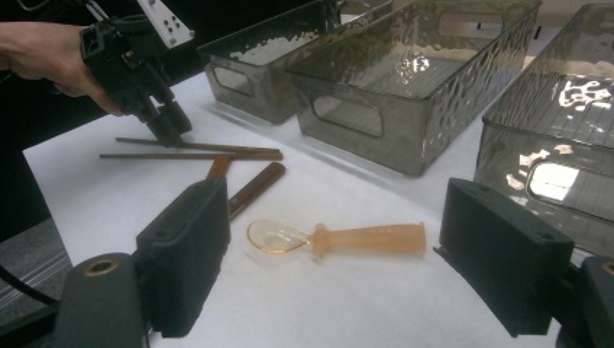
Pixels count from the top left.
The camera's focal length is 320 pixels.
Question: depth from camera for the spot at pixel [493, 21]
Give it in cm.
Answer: 38.7 cm

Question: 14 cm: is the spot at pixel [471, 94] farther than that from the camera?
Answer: yep

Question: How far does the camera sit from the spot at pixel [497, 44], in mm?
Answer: 295 mm

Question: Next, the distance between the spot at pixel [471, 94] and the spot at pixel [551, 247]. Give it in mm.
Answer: 268 mm

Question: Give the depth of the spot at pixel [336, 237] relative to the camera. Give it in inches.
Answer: 9.2 in

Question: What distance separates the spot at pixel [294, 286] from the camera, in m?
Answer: 0.219 m

